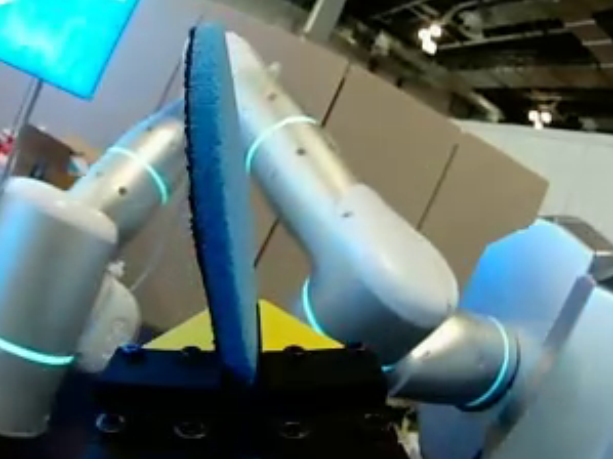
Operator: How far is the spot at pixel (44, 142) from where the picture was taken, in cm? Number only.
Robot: 151.5
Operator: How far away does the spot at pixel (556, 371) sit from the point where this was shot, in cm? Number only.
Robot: 39.5
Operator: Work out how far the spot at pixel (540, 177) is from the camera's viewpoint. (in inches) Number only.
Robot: 100.8
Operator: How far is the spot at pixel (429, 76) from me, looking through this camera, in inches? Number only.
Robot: 333.3
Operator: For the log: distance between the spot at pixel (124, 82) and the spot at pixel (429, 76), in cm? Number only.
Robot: 776.8
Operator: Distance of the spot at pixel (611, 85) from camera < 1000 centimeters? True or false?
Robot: True
